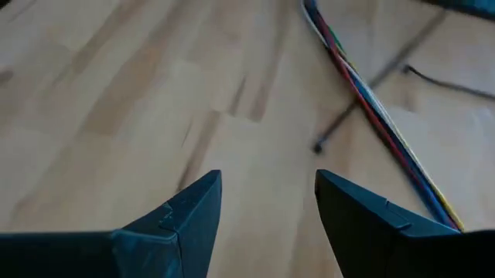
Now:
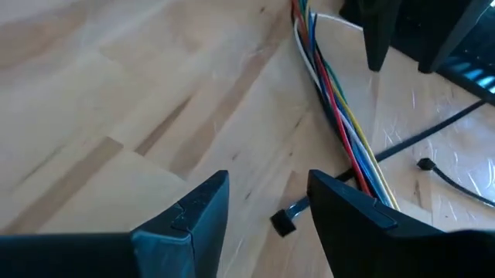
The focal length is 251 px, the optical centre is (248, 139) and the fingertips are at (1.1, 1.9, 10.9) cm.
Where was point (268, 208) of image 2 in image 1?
[307, 137]
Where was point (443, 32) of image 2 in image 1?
out of view
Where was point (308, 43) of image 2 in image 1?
[311, 9]
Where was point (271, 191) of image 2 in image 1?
[308, 125]
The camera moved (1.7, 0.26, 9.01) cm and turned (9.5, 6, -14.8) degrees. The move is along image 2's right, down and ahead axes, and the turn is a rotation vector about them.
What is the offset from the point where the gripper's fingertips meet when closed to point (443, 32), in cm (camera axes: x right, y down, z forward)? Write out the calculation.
Same point in image 1: out of view, so can't triangulate
Depth ≈ 14.9 cm
Right of the camera ≈ 11.7 cm
Down from the camera ≈ -6.5 cm
Offset = (right, down, depth) - fingertips = (11.7, -6.5, 14.9) - (1.1, 1.9, 10.9) = (10.6, -8.4, 4.0) cm
Would closing now pinch that exact spot? no
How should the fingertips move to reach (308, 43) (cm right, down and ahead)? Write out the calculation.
Same point in image 1: (311, 9)
Lens distortion: small
With the camera's turn undone = (311, 9) rotated by (-9.5, -6, 14.8) degrees = (304, 75)
Parallax in y = 75 - 43 = 32 px
Pixels from centre = 75 - 139 = -64 px
Depth = (focal length * move down - pixels from centre * move ahead) / parallax = (251 * 0.26 - (-64) * 9.01) / 32 = (65.26 - (-576.64)) / 32 = 641.9 / 32 = 20.1 cm
Right of the camera = (x - centre x) * depth / focal length = (308 - 248) * 20.1 / 251 = 4.8 cm
Down from the camera = (y - centre y) * depth / focal length = (43 - 139) * 20.1 / 251 = -7.7 cm
Offset = (right, down, depth) - fingertips = (4.8, -7.7, 20.1) - (1.1, 1.9, 10.9) = (3.7, -9.6, 9.2) cm
Would closing now pinch that exact spot? no
